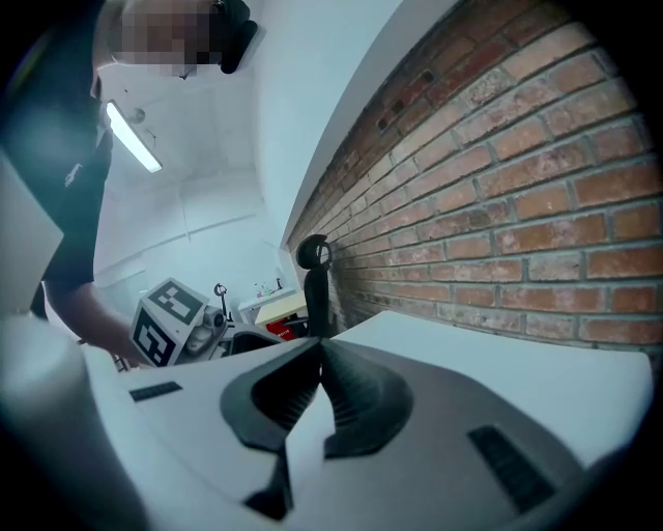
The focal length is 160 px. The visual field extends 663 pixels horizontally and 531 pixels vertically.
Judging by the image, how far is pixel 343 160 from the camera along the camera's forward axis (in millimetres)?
567

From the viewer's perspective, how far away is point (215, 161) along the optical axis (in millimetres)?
1926

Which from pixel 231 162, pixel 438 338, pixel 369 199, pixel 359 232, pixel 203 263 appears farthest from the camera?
pixel 231 162

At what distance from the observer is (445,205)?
299 mm

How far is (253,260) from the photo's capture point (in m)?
2.175

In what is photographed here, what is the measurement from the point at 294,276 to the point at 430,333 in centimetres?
213.2

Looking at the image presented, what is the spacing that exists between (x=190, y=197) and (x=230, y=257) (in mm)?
1216

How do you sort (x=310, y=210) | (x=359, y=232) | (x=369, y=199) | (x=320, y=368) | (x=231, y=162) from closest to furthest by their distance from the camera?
(x=320, y=368) → (x=369, y=199) → (x=359, y=232) → (x=310, y=210) → (x=231, y=162)

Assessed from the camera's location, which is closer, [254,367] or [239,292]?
[254,367]

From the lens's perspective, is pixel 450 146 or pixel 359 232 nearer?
pixel 450 146

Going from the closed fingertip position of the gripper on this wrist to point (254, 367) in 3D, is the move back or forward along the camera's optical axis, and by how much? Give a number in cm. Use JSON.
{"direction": "back", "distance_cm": 3.8}

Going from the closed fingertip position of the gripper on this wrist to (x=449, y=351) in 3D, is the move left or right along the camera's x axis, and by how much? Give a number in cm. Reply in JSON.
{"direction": "right", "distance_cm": 28.5}

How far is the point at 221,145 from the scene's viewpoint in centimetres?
170.2

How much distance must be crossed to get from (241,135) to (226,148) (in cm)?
33.5

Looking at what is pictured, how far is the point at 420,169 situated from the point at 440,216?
0.128 metres

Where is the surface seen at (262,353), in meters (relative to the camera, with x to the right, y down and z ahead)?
(-0.040, 0.054, 0.085)

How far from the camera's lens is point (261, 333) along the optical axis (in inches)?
8.18

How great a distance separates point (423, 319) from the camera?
444 mm

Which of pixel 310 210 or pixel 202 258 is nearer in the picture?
pixel 310 210

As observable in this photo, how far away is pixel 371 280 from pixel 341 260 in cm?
24.7

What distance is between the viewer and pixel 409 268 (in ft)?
1.497

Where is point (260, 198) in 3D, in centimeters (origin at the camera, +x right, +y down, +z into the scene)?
(-110.3, -106.8, 232.6)

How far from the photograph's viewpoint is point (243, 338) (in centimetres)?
19.0

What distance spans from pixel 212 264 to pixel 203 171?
162.8 centimetres

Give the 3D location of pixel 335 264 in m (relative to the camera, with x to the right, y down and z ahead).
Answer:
(0.041, 0.004, 0.951)

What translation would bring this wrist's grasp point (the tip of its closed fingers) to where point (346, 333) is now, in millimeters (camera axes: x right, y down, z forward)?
(73, 200, 437)

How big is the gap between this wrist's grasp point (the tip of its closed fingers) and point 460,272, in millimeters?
383
